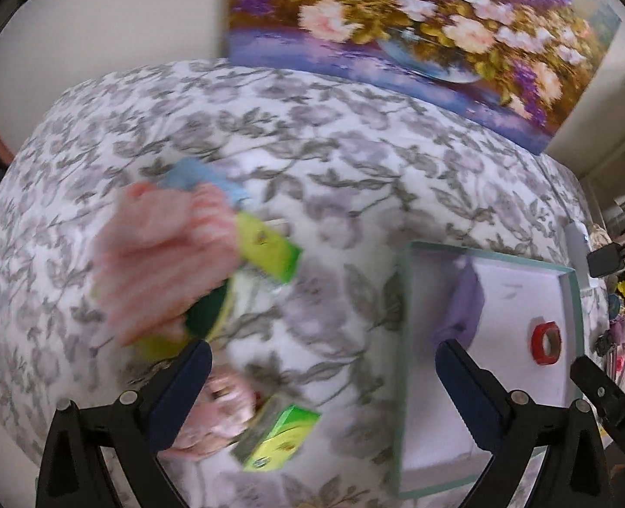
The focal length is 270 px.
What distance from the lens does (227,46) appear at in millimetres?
361

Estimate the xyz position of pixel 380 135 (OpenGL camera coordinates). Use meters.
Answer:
(0.085, 0.150, -0.305)

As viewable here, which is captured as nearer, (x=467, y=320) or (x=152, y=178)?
(x=467, y=320)

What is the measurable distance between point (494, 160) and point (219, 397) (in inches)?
17.59

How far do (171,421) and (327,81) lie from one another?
423 millimetres

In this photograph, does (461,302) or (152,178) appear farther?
(152,178)

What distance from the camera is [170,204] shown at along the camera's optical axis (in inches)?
6.71

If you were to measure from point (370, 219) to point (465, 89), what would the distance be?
0.968ft

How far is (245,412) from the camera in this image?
156 millimetres

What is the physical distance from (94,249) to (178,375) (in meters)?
0.16

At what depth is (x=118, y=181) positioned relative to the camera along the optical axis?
0.826ft

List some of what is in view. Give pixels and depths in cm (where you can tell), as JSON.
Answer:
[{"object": "green box", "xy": [280, 437], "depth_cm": 14.8}, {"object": "flowered cloth", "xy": [323, 175], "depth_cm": 27.2}, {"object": "pink striped cloth", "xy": [163, 262], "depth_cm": 16.2}, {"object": "flower painting", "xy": [410, 32]}, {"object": "light blue cloth", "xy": [202, 180]}]

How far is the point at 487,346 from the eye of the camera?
218mm

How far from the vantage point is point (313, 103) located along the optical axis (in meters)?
0.32

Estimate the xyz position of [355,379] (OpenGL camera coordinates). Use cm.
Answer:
(3.6, -10.5, -20.4)

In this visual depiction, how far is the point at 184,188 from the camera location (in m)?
0.22

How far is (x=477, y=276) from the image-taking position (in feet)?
0.69

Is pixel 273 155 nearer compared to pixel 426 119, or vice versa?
pixel 273 155
